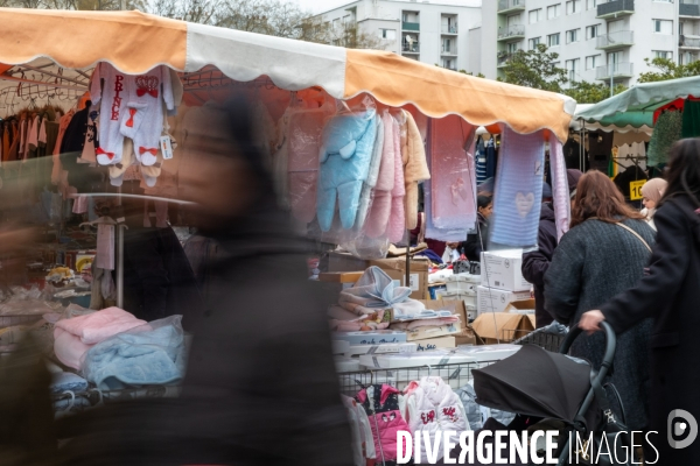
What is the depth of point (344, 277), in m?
6.57
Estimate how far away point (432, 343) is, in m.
5.54
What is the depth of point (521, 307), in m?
7.40
